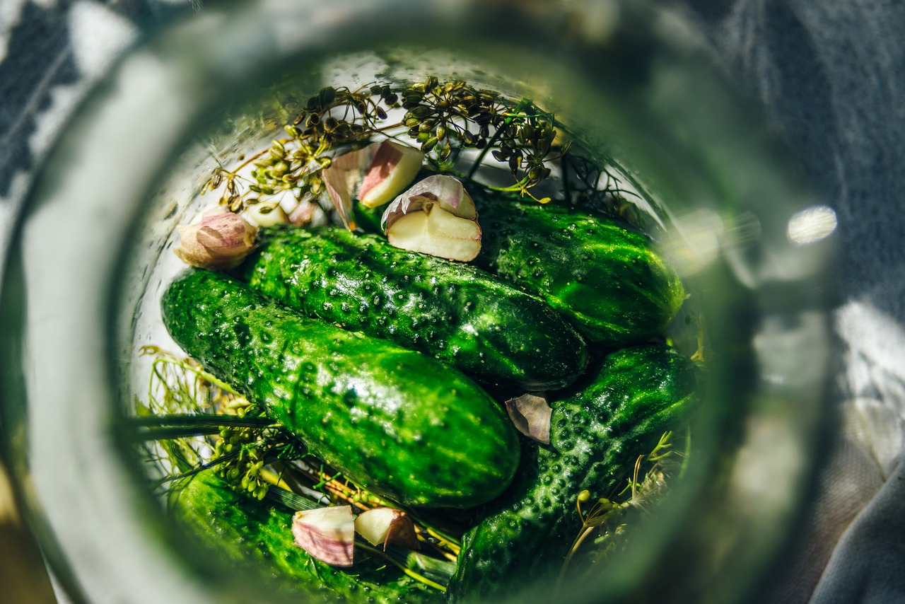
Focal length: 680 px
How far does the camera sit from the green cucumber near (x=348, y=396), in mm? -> Looks like 175 millimetres.
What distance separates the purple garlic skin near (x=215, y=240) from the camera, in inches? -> The depth is 8 inches.
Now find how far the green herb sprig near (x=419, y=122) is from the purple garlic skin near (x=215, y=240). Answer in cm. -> Straight line: 7 centimetres.
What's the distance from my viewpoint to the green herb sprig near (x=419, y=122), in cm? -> I'd say 18 centimetres.
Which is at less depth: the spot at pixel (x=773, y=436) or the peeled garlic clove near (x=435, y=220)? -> The spot at pixel (x=773, y=436), by the look of it.
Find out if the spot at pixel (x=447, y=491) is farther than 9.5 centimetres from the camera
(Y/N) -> Y.
